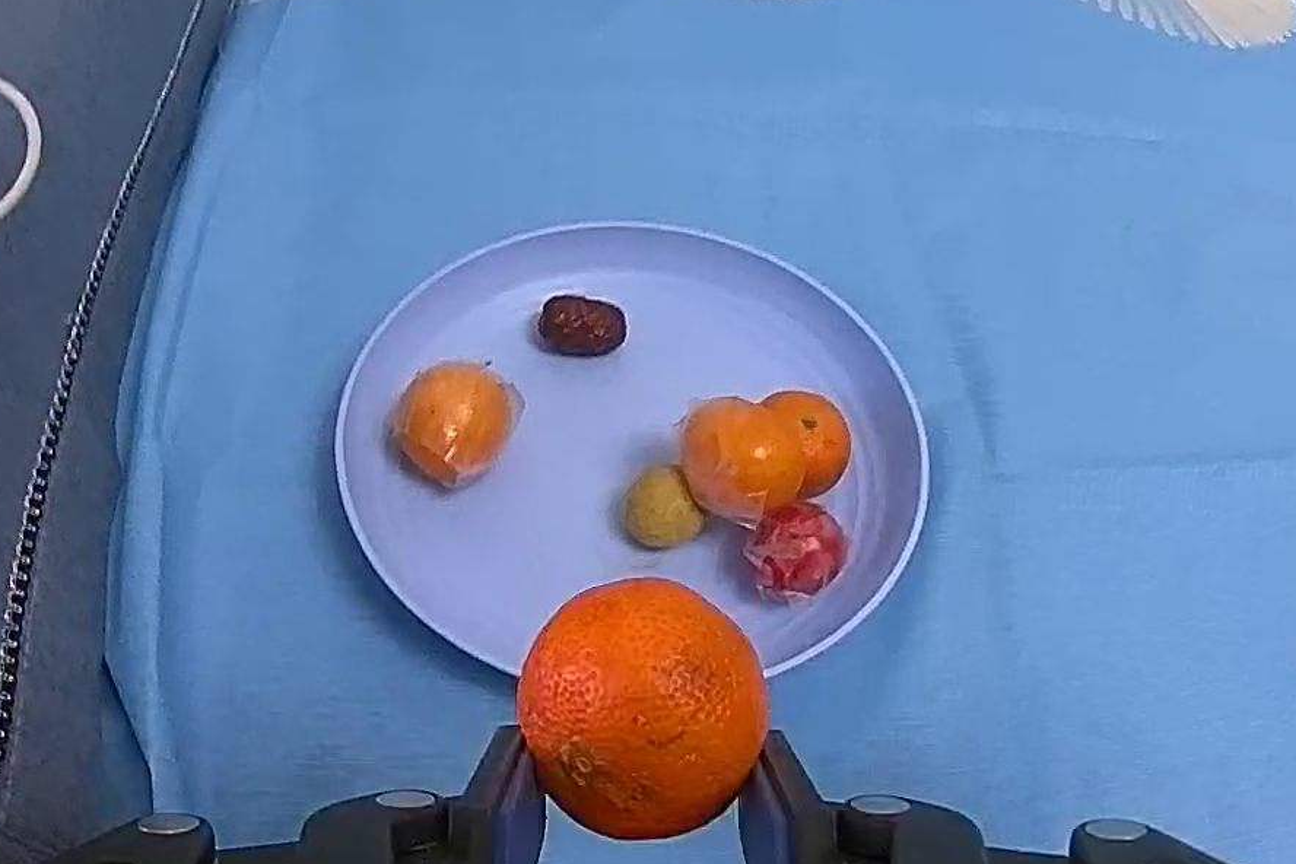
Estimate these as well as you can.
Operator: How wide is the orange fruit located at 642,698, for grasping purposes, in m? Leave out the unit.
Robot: 0.031
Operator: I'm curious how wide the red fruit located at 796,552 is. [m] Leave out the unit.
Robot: 0.031
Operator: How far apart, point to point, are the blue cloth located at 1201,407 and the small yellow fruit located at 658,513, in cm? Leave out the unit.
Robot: 24.5
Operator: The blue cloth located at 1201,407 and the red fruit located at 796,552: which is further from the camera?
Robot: blue cloth
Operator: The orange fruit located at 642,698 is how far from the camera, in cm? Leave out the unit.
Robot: 13.1
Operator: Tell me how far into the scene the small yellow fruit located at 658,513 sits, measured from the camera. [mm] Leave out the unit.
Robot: 349
